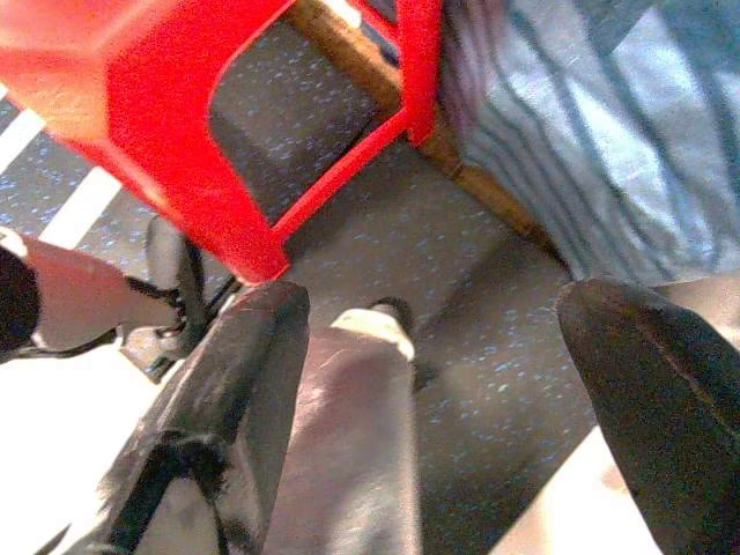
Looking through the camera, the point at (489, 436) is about 63.8 centimetres away.
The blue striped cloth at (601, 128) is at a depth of 34.1 centimetres.
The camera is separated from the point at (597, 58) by 29.7 centimetres.
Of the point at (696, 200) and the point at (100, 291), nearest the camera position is the point at (696, 200).
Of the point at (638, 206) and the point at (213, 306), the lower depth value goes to the point at (638, 206).
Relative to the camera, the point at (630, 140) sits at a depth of 32.8 centimetres.
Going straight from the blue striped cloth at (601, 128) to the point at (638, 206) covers 7.5 centimetres.
